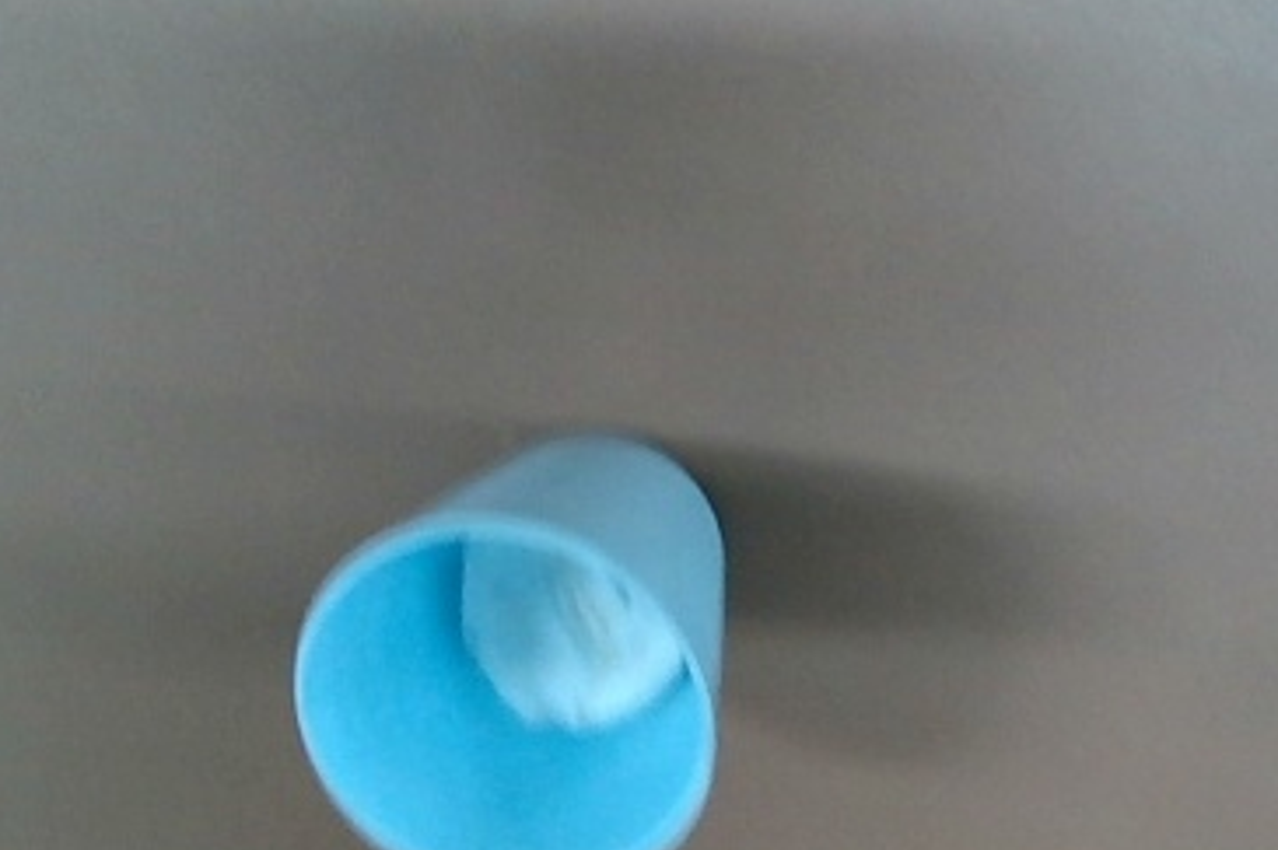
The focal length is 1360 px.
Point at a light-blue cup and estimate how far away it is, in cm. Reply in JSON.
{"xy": [505, 666], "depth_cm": 32.7}
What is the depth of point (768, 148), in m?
0.289
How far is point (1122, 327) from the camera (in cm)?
29.6
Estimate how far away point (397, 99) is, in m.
0.292
